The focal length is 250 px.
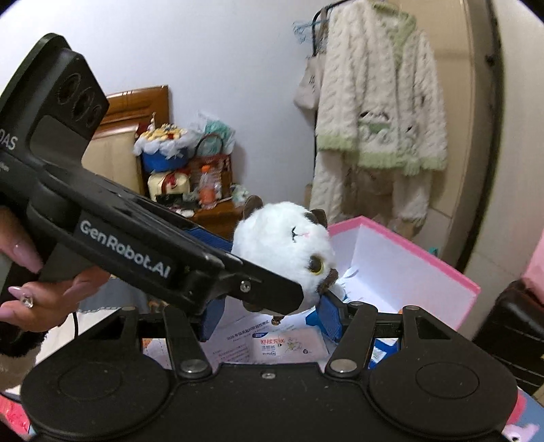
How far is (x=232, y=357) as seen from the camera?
271mm

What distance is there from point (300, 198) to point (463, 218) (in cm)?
95.3

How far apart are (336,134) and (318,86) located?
488 mm

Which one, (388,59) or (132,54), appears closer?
(388,59)

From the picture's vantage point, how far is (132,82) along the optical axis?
36.55 inches

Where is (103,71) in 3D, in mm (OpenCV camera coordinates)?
(-799, -807, 842)

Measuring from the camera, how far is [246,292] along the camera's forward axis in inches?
4.58

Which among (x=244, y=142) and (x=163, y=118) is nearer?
(x=163, y=118)

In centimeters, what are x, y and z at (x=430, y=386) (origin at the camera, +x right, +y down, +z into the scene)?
(3.6, 3.3, 4.1)

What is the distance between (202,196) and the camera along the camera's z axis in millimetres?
1018

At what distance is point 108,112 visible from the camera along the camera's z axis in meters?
0.935

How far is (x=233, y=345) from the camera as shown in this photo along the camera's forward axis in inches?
11.26

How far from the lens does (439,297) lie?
0.846 ft

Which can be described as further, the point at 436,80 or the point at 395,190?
the point at 395,190

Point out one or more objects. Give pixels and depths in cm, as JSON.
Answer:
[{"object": "cluttered wooden side table", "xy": [218, 218], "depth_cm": 101.4}, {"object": "box", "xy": [425, 258], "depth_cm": 27.3}]

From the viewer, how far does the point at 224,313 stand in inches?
11.50

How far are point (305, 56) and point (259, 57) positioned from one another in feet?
0.860

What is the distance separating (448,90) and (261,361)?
1.153m
